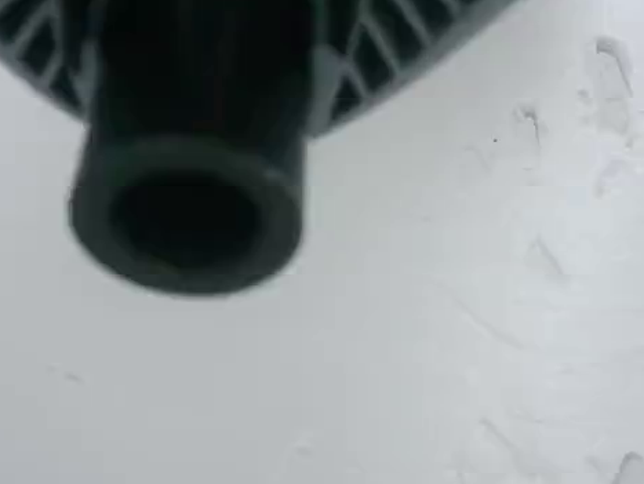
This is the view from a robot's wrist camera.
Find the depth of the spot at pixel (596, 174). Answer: 20.5 centimetres
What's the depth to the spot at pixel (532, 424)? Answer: 24.1 centimetres
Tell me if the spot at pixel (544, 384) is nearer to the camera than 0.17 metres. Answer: No
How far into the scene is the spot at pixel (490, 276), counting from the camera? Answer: 22.1 centimetres
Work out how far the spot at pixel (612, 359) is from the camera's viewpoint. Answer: 23.0 centimetres
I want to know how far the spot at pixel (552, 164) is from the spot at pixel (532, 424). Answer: 10.2 centimetres
